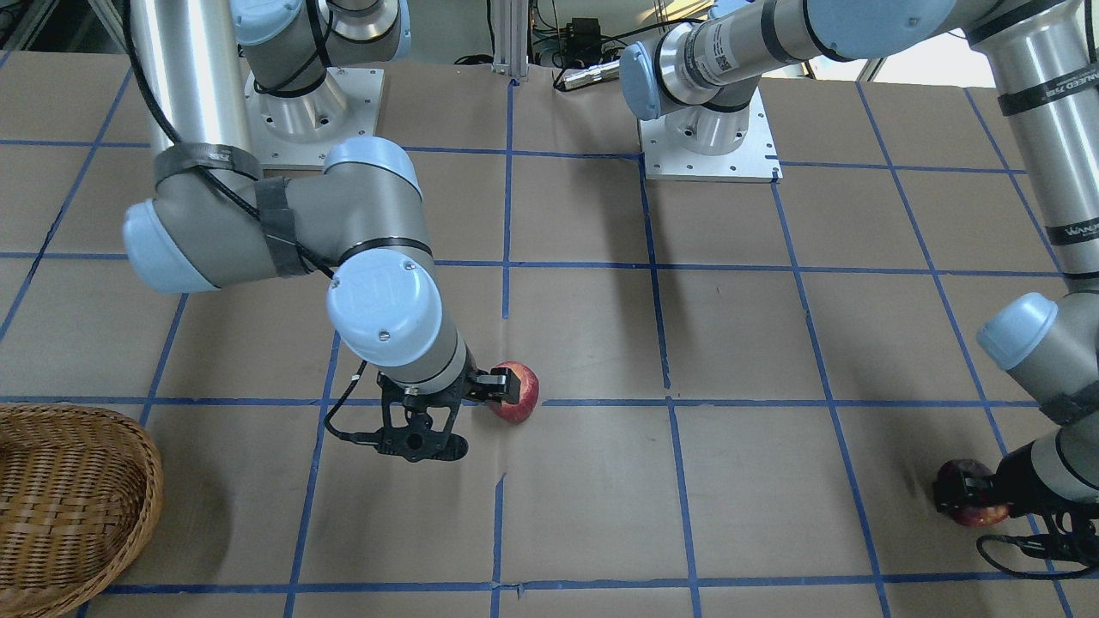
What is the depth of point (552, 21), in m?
2.29
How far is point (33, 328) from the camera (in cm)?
87.0
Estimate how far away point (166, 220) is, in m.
0.45
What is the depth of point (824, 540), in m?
0.78
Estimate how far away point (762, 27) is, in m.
0.69
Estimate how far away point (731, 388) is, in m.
0.88
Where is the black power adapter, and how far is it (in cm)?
(582, 39), 222.0 cm
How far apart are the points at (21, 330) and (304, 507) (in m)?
0.52
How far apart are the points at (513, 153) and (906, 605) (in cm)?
90.1
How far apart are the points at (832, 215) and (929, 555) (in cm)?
55.7
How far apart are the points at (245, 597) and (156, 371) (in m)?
0.35
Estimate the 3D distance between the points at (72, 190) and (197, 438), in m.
0.53
